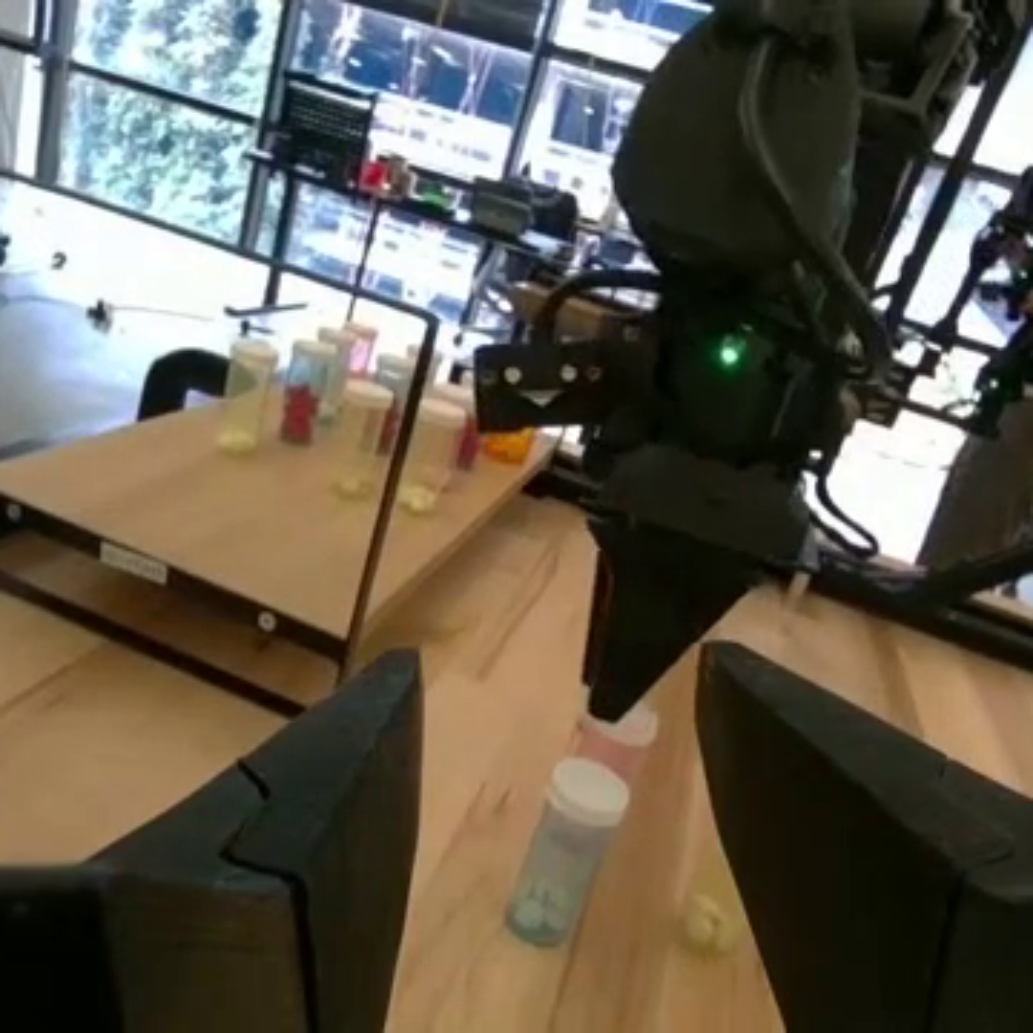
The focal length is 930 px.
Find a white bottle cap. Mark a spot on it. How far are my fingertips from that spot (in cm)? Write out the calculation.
Where the fingertips would meet: at (560, 689), depth ≈ 11.0 cm
White bottle cap: at (589, 793), depth ≈ 30.8 cm
Ahead = object depth - fingertip depth = 30.8 - 11.0 = 19.8 cm
Right of the fingertips ≈ 2.8 cm
Down from the fingertips ≈ 6.9 cm
Distance = √(ahead² + right² + down²) = √(19.8² + 2.8² + 6.9²) = 21.2 cm
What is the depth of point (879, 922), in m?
0.066
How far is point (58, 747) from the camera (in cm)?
34.5
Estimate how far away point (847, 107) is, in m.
0.238
